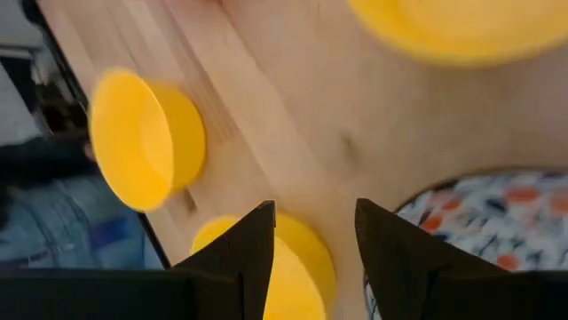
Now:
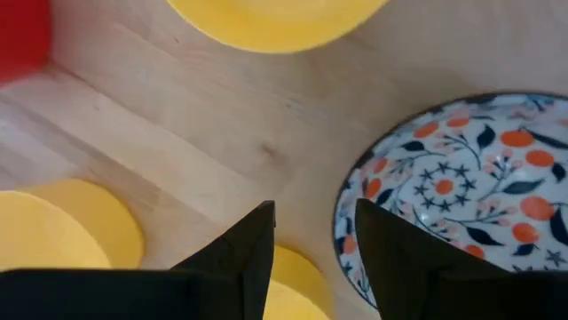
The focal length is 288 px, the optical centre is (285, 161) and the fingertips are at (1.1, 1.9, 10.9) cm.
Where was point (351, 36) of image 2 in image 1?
[484, 71]
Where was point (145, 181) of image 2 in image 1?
[230, 118]
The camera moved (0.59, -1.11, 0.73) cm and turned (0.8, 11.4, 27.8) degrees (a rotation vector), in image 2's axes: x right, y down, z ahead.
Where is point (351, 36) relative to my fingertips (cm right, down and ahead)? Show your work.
Same point in image 1: (484, 71)
Lens distortion: small, but there's too little parallax to triangulate reliably
Estimated depth ≈ 14.9 cm
Right of the camera = (x - centre x) × depth / focal length = (351 - 285) × 14.9 / 288 = 3.4 cm
Down from the camera = (y - centre y) × depth / focal length = (36 - 161) × 14.9 / 288 = -6.5 cm
Offset = (right, down, depth) - fingertips = (3.4, -6.5, 14.9) - (1.1, 1.9, 10.9) = (2.3, -8.4, 4.0) cm
Would the fingertips close on that exact spot? no
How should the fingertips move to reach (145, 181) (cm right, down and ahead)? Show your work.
Same point in image 1: (230, 118)
Lens distortion: small
Without the rotation = (230, 118) rotated by (-0.8, -11.4, -27.8) degrees = (156, 166)
Parallax in y = 166 - 181 = -15 px
Pixels from centre = 166 - 161 = 5 px
Depth = (focal length × move down - pixels from centre × move ahead) / parallax = (288 × (-1.11) - 5 × 0.73) / (-15) = (-319.68 - 3.65) / (-15) = -323.33 / (-15) = 21.6 cm
Right of the camera = (x - centre x) × depth / focal length = (145 - 285) × 21.6 / 288 = -10.5 cm
Down from the camera = (y - centre y) × depth / focal length = (181 - 161) × 21.6 / 288 = 1.5 cm
Offset = (right, down, depth) - fingertips = (-10.5, 1.5, 21.6) - (1.1, 1.9, 10.9) = (-11.6, -0.4, 10.7) cm
Would the fingertips close on that exact spot? no
